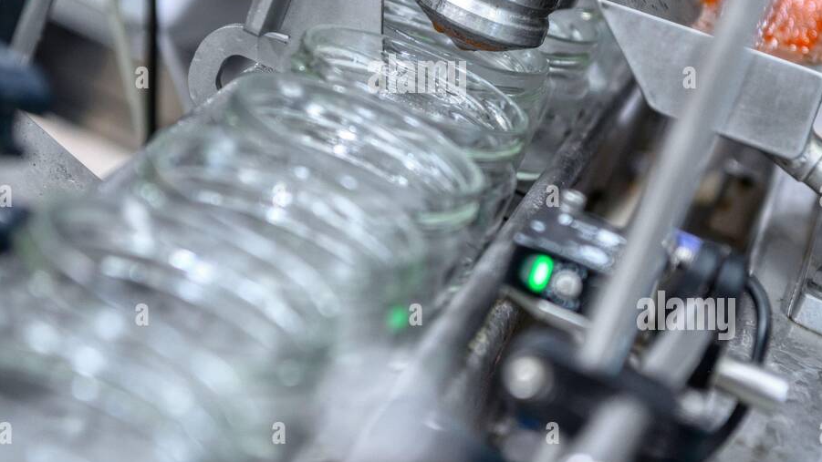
the metal rod at (684, 152) z distance from camera:
0.448m
the empty glass jar at (294, 213) z-depth:
0.489m
Euclidean the metal rod at (684, 152)–the glass jar at (199, 302):
0.127m
